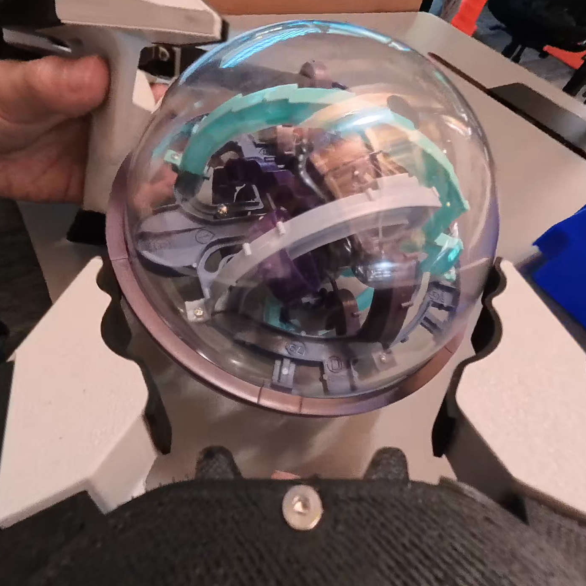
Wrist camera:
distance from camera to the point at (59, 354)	81 mm
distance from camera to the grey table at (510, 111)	456 mm
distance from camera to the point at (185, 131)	107 mm
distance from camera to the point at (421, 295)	106 mm
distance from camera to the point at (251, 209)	102 mm
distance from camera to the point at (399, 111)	101 mm
